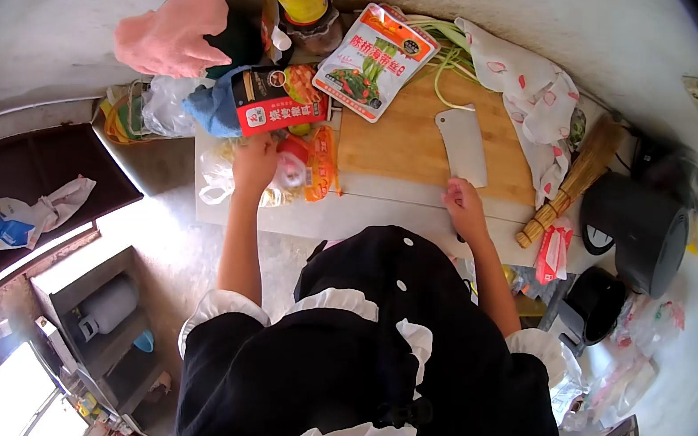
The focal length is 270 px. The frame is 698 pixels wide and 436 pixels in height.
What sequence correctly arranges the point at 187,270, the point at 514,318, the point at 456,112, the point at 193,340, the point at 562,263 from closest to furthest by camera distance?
the point at 193,340, the point at 514,318, the point at 456,112, the point at 562,263, the point at 187,270

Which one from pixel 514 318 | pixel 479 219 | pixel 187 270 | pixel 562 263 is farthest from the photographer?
pixel 187 270

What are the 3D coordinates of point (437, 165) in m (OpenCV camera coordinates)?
(0.182, -0.110, 0.536)

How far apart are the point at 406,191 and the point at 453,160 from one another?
12.2 centimetres

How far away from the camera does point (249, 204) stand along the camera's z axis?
40.2 cm

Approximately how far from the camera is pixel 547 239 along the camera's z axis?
570mm

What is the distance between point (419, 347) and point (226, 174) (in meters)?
0.467

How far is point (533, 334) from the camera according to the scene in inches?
11.16

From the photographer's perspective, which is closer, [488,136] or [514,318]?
[514,318]

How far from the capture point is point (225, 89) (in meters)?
0.457

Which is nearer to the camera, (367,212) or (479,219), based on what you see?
(479,219)

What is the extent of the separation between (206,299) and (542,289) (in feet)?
3.428

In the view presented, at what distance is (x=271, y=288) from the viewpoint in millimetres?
1709

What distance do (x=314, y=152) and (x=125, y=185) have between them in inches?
65.65

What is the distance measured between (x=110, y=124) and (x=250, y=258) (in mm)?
1748

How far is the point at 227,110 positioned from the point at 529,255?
2.602 ft

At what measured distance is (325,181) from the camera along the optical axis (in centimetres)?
54.7

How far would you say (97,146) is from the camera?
4.243ft

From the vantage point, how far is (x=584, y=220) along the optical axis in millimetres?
554

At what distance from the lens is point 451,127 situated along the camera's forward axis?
1.667ft

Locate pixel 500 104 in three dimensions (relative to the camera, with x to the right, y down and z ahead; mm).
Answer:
(329, -248, 487)

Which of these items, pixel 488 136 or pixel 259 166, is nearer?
pixel 259 166

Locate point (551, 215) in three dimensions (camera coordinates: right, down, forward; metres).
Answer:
(0.499, -0.015, 0.532)
